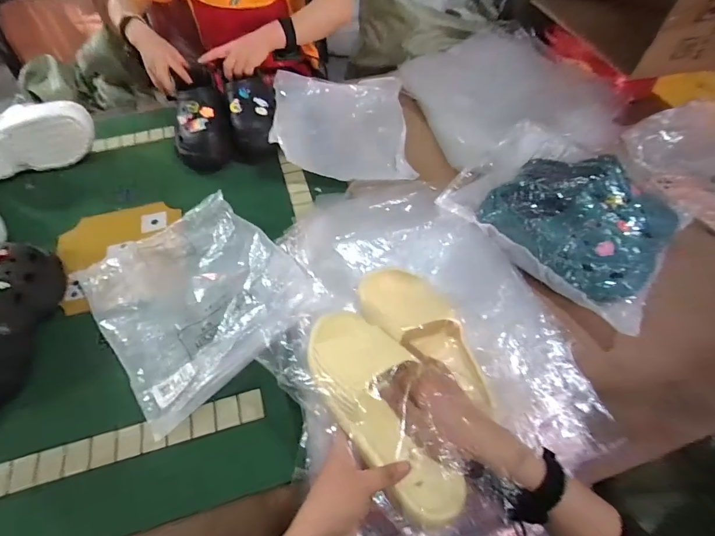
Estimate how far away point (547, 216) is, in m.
0.59
